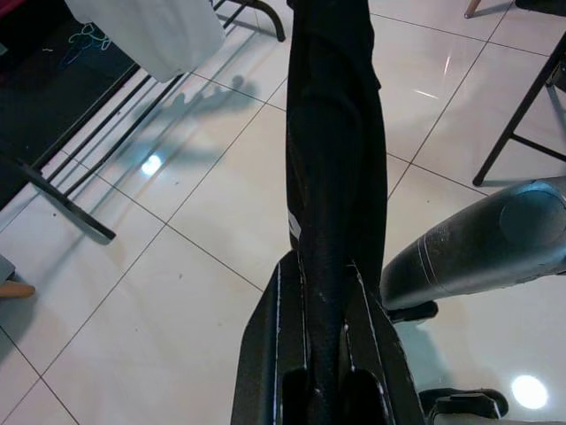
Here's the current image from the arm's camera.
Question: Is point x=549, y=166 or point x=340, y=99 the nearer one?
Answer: Point x=340, y=99

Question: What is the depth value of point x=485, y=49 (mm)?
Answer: Approx. 1151 mm

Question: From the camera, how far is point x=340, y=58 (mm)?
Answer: Approx. 120 mm

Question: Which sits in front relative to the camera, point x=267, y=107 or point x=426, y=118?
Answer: Point x=426, y=118

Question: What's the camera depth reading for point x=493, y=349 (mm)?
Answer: Approx. 791 mm

